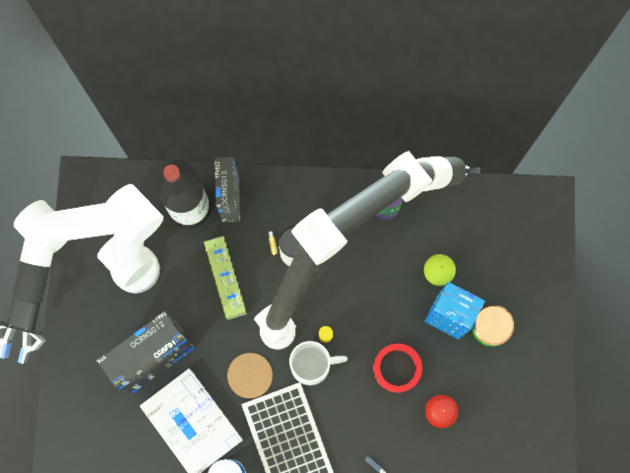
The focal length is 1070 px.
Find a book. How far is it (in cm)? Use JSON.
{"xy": [191, 423], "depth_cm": 219.3}
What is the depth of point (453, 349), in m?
2.257
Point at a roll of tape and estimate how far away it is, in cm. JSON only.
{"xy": [409, 352], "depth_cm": 223.2}
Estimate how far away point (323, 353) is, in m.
2.247
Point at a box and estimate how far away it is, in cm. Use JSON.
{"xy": [227, 189], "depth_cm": 214.7}
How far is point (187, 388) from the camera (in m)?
2.206
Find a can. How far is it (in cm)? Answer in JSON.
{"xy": [493, 325], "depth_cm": 223.2}
